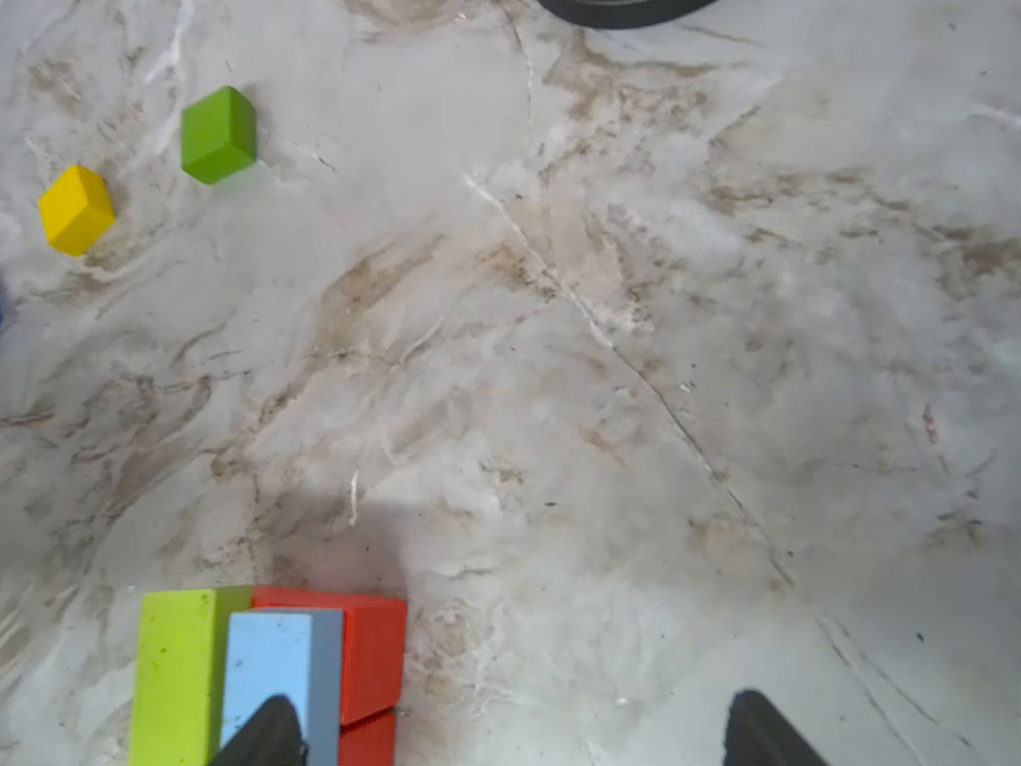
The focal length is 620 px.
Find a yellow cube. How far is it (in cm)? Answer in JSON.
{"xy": [74, 203], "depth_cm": 29.7}
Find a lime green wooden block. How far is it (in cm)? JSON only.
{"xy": [184, 618], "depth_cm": 17.9}
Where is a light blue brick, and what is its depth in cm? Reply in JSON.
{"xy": [281, 641], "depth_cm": 16.5}
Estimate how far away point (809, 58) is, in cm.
19.1
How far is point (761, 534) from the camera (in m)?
0.167
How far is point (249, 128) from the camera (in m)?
0.276
